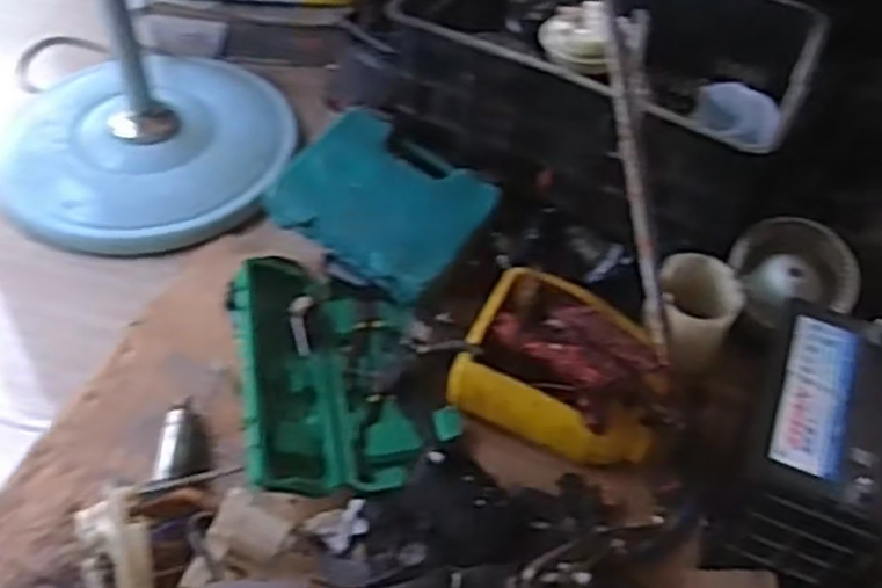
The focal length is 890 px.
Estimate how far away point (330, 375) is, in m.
0.954
